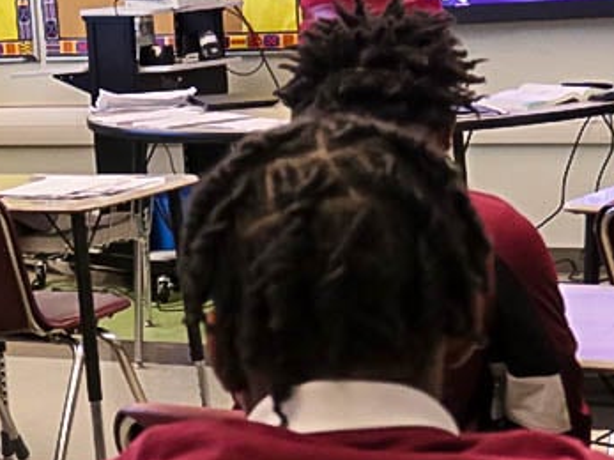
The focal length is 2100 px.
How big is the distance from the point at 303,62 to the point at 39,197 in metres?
2.06

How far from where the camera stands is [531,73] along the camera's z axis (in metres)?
7.12

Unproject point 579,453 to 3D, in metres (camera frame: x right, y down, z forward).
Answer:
(0.17, 0.14, 1.34)

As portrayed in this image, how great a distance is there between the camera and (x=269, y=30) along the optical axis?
751 cm

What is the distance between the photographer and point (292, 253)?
1.37 metres

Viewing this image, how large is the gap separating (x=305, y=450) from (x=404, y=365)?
10 cm

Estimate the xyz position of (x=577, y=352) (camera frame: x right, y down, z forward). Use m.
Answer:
(0.36, 0.16, 2.79)

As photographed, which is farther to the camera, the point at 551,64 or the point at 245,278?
the point at 551,64

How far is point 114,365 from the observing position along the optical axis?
242 inches

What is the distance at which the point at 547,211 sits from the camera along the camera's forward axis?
285 inches

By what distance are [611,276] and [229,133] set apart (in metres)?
1.81

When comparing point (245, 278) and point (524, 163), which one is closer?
point (245, 278)

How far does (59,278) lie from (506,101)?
2503 millimetres

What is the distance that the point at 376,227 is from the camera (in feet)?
4.49

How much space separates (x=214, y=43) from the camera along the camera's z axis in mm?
7075

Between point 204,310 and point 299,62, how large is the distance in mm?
1278

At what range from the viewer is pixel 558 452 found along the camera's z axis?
4.37ft

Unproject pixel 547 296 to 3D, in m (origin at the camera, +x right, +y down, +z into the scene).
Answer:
(0.29, 0.08, 2.50)

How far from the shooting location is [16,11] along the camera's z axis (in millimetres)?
8060

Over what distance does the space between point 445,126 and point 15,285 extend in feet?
6.43
